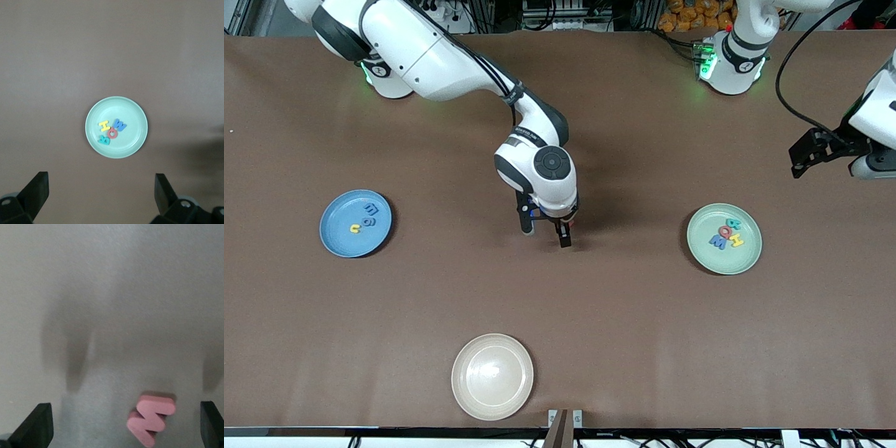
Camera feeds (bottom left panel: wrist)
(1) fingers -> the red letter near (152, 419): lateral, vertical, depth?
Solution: Move 1.7 cm to the right, 1.2 cm down and 0.3 cm forward.
